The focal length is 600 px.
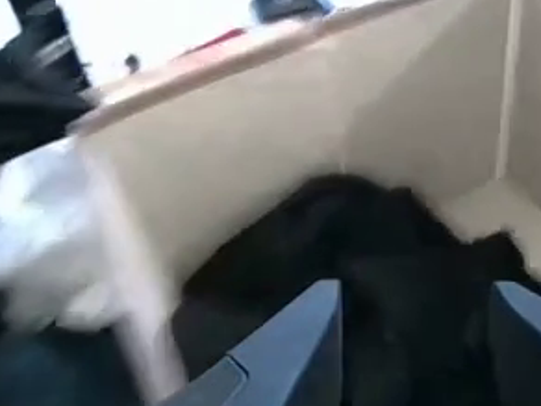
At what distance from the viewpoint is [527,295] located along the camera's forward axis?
9.2 centimetres

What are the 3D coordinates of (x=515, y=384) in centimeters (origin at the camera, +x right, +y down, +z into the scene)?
(3.7, 2.8, 8.6)

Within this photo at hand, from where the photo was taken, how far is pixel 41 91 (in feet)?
1.145

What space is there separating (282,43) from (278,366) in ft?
0.933

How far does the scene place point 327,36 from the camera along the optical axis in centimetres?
33.9

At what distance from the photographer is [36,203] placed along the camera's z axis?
15.73 inches

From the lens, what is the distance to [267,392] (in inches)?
2.59

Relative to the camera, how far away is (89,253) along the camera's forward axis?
0.393 meters

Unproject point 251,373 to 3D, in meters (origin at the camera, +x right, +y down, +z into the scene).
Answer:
(-0.002, 0.020, 0.071)

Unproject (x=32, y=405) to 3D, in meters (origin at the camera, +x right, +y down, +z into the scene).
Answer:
(-0.133, 0.114, 0.360)

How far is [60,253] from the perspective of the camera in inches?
15.28

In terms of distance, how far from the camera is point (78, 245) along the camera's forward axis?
39.0cm

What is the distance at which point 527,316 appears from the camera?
8.3 centimetres
